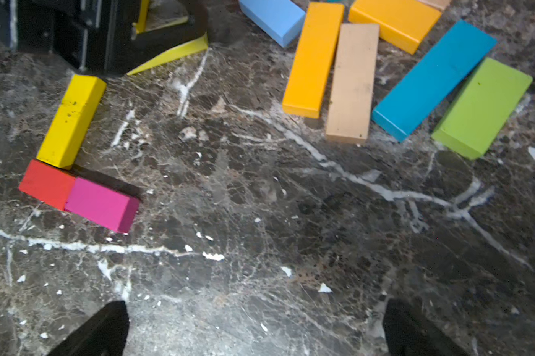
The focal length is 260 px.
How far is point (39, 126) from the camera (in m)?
0.276
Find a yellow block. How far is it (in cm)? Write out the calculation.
Position in the image: (318, 41)
Opposite edges: (299, 115), (327, 3)
Apparent size = √((327 - 299)² + (115 - 3)²) = 115 px
Real size ≈ 9.3 cm
Depth = focal length × real size / apparent size = 260 × 9.3 / 115 = 21.0 cm
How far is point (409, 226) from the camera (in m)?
0.180
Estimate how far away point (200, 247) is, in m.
0.209
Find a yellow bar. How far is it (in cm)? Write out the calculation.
Position in the image: (65, 134)
Opposite edges: (56, 113), (88, 127)
Apparent size = √((88 - 56)² + (127 - 113)²) = 35 px
Real size ≈ 3.3 cm
Depth = focal length × real size / apparent size = 260 × 3.3 / 35 = 24.5 cm
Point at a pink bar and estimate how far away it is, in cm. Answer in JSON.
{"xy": [109, 208], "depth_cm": 21.8}
